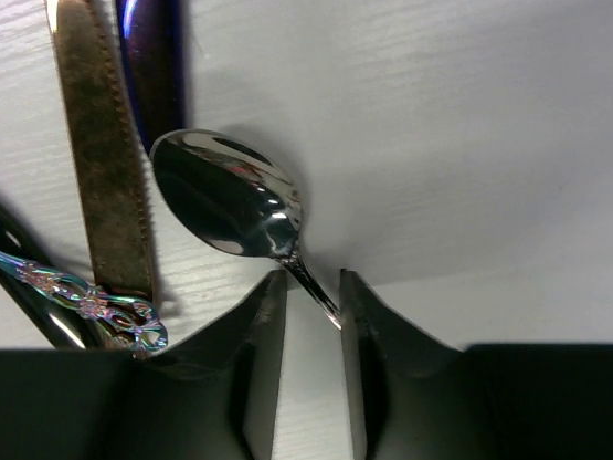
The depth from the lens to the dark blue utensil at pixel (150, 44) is 11 centimeters.
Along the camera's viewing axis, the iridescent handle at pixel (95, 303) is 14 centimeters out.
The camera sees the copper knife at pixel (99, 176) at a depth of 13 centimeters.
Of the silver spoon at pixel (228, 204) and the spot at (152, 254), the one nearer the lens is the silver spoon at pixel (228, 204).
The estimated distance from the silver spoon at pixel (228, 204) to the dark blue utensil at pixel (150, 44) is 5 centimeters.
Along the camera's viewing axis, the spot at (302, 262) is 14 centimeters out.
